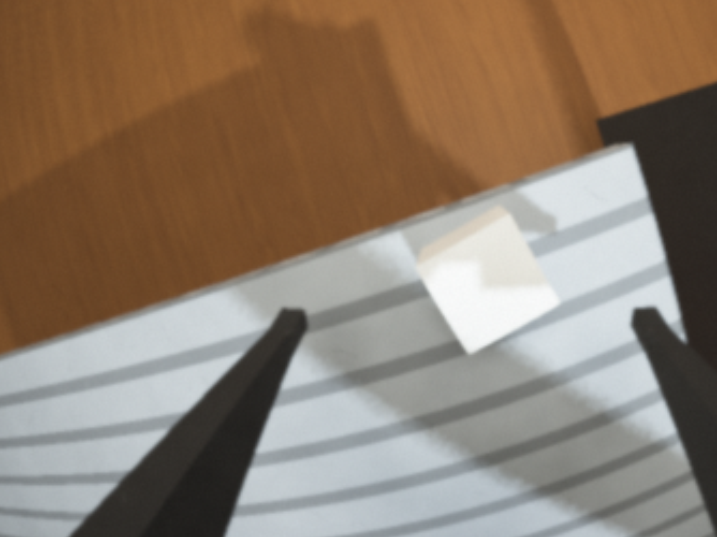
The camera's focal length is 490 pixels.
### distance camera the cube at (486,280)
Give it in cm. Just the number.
17.6

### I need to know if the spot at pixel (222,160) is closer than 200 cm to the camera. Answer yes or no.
yes

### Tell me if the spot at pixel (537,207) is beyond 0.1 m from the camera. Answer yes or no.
yes

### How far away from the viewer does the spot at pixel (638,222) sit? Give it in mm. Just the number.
197

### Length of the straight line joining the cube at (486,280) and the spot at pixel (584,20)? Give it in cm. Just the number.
106.6

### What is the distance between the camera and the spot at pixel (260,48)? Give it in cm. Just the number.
110.1

